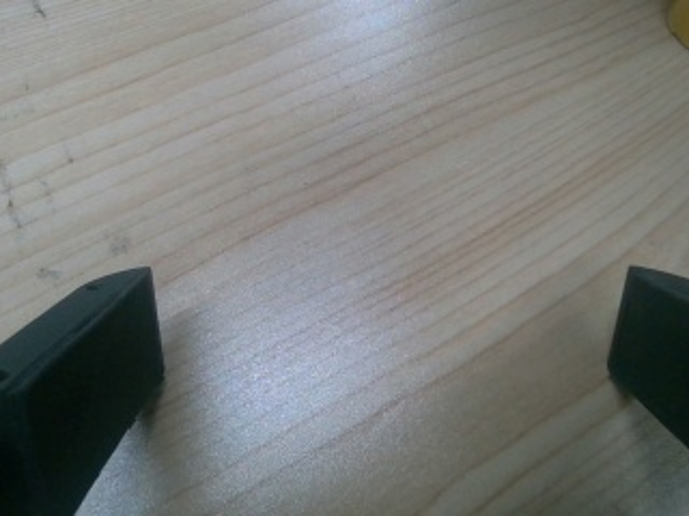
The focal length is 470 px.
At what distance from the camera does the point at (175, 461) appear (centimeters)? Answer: 9.0
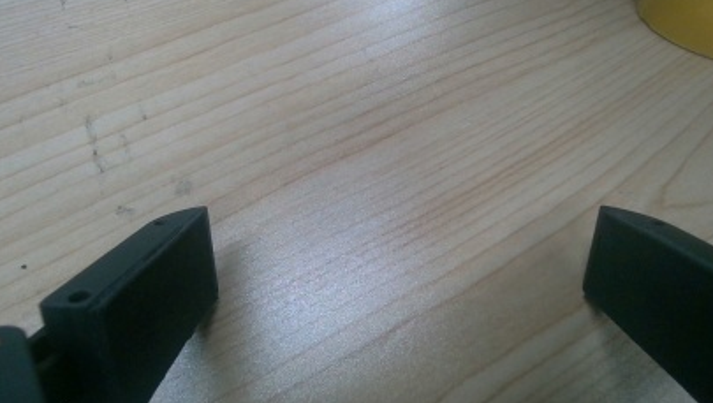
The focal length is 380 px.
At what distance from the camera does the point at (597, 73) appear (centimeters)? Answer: 12.8
